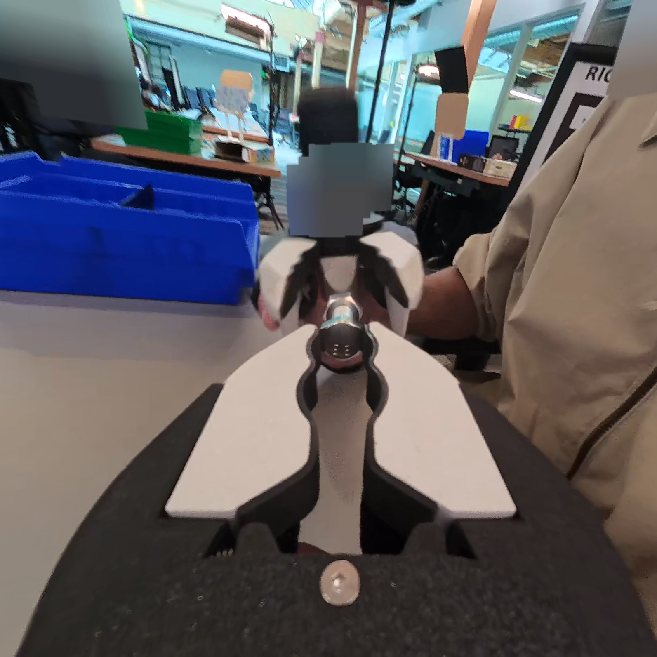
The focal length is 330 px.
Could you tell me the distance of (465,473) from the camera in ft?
0.22

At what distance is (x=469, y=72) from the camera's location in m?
3.63

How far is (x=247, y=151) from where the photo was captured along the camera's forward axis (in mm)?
1607

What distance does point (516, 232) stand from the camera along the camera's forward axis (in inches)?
14.88

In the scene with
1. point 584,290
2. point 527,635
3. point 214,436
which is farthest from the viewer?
point 584,290

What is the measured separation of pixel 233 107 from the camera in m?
2.27

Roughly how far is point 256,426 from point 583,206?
0.34 meters

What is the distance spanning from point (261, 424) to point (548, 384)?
0.30 meters

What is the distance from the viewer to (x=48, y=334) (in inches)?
12.51

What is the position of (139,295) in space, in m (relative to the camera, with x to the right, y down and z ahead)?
(-0.211, -0.034, 0.389)

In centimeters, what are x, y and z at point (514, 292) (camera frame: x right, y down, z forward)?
(21.2, -3.8, 37.3)

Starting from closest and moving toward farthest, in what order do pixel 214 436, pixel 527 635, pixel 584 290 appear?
pixel 527 635, pixel 214 436, pixel 584 290

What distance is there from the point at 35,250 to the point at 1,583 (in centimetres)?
30.1

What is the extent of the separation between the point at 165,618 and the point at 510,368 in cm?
34.8

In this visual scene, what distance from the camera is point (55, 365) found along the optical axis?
284 mm

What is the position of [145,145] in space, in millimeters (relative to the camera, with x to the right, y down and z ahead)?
(-772, -760, 1518)

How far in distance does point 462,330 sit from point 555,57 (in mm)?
5874

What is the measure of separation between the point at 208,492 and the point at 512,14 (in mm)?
6047

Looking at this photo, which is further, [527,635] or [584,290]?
[584,290]

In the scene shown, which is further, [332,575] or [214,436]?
[214,436]

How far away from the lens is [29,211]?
12.69 inches

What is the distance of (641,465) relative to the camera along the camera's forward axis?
0.21 m
